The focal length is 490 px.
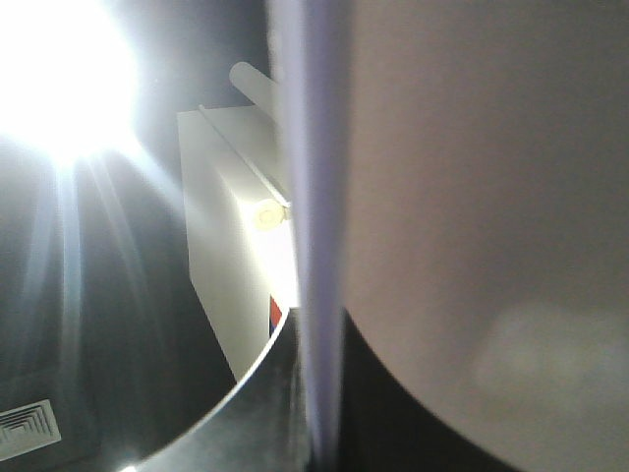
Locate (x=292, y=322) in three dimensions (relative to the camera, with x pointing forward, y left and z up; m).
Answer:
(0.108, 0.004, -0.022)

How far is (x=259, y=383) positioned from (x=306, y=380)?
2.1 cm

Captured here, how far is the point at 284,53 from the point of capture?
0.08 metres

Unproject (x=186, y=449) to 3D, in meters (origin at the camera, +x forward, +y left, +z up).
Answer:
(0.063, 0.016, -0.029)

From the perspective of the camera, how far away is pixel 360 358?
0.303 feet

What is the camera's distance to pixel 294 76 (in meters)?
0.07

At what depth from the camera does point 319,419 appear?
0.362 ft

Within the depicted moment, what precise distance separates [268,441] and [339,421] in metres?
0.02

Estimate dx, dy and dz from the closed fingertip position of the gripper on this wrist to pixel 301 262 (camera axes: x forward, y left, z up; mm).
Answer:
(-44, 2, 24)

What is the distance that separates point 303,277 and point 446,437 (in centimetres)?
2.9

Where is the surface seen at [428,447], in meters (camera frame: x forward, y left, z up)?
(0.064, -0.015, -0.029)

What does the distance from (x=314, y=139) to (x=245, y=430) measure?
18.4cm

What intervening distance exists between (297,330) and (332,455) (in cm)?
2.5

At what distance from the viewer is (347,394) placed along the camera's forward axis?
0.267ft

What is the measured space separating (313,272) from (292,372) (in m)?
0.02

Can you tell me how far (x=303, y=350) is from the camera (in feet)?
0.33

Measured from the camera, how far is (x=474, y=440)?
17.58 inches

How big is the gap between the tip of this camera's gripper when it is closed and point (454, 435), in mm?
56

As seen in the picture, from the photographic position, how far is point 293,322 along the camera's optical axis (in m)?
0.11

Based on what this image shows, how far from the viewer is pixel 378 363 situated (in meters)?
0.09
